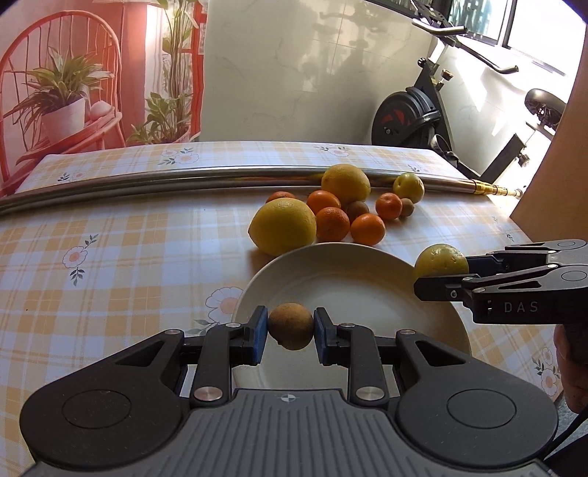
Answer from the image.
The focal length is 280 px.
Query: The white plate @ [353, 275] to the point at [119, 76], how far? Give it in centimetres. Digits only.
Result: 80.7
Query: What's the z-distance of the exercise bike @ [415, 110] from the camera? Give it in centimetres. Digits only.
Result: 106.3
Query: Quick one: depth of the white plate @ [353, 275]? Give it in centimetres. Digits only.
Result: 25.4
Query: Along the viewing direction, how far away is the point at [231, 43]? Give it in centimetres. Digits only.
Result: 100.4
Query: Let me know the depth of the small brown kiwi @ [290, 326]. Give it in centimetres. Digits only.
Result: 12.7
